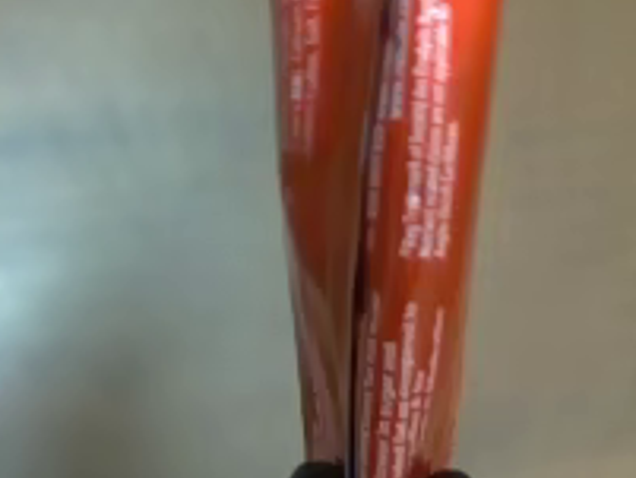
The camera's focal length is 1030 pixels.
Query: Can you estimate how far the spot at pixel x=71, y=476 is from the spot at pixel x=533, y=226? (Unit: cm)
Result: 15.1
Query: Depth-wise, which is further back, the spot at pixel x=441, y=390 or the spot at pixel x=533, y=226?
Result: spot at pixel x=533, y=226
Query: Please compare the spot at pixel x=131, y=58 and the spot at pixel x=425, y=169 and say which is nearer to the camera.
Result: spot at pixel x=425, y=169
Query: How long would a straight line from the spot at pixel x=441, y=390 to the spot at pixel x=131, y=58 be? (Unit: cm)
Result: 22.6
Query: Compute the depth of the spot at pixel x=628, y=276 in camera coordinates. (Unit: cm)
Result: 32.3
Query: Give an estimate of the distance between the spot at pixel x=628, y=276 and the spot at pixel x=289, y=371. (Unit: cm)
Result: 11.3
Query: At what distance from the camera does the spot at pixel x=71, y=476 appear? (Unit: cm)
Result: 27.8
